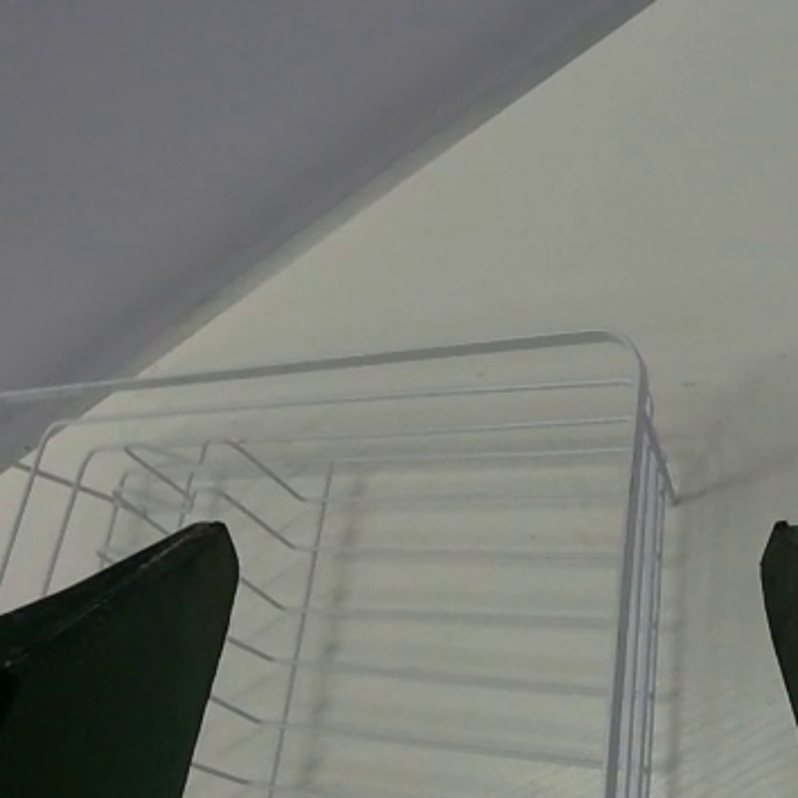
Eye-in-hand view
Operator: Is the gripper currently to the right of the rack at (x=418, y=790), so that it must move left? Answer yes or no.
Robot: yes
